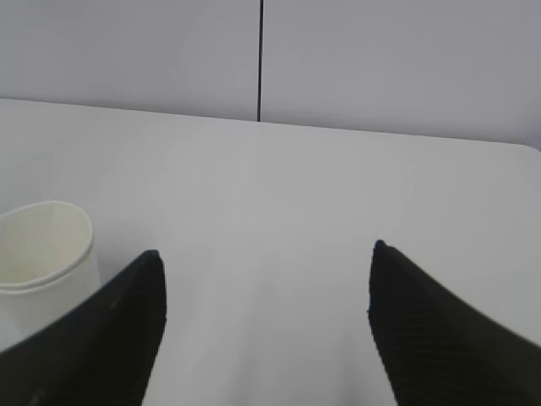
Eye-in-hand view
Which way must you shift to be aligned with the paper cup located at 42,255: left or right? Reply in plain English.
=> To grasp the paper cup located at 42,255, the jaws have to slide left.
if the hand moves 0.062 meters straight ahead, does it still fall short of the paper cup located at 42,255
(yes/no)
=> yes
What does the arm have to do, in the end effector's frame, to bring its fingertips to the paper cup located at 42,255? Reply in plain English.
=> Using the gripper's own axes, the move from the fingertips to the paper cup located at 42,255 is 0.156 meters left, 0.091 meters down and 0.152 meters forward.
